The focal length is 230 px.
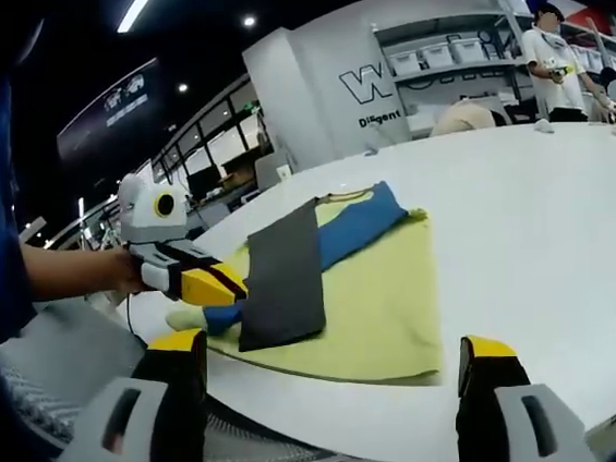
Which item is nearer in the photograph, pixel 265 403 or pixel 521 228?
pixel 265 403

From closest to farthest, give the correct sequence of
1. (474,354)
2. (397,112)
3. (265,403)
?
1. (474,354)
2. (265,403)
3. (397,112)

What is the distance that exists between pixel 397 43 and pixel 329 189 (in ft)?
8.083

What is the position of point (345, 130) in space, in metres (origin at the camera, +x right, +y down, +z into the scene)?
(0.451, -1.272, 2.679)

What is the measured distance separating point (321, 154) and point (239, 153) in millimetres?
1961

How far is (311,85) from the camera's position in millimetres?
2427

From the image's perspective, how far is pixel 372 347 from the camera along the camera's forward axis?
152 mm

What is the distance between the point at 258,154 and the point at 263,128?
461 mm

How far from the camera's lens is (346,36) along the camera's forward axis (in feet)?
6.698

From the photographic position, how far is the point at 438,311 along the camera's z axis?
15.4 cm

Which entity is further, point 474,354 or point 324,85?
point 324,85

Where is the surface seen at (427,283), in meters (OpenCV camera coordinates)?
(0.108, 0.048, 0.185)

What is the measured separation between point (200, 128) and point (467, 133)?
464.9 centimetres

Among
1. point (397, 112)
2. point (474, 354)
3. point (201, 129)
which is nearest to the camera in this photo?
point (474, 354)

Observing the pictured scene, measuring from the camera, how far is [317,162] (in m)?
2.752

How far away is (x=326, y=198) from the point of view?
0.558 meters

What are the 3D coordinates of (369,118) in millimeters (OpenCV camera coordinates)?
(722, -1378, 2494)

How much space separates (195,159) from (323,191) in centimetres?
473.1

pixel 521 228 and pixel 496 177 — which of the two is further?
pixel 496 177

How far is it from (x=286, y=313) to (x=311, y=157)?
8.887 feet

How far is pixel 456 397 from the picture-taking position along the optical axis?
8.8 cm

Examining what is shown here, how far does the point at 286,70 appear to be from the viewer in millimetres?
2318

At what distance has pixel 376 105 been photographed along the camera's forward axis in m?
2.377
